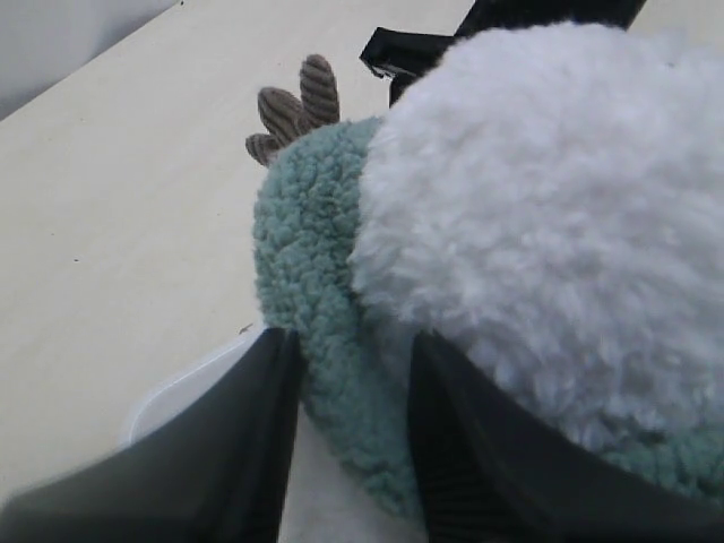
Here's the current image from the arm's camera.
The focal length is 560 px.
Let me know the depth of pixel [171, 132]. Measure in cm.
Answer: 38.3 centimetres
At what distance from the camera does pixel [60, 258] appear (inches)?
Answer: 11.6 inches
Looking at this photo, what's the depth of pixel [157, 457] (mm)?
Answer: 65 millimetres
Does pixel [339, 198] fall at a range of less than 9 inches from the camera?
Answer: yes
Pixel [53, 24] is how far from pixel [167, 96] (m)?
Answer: 0.100 metres
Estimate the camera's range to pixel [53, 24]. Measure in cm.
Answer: 41.7 centimetres
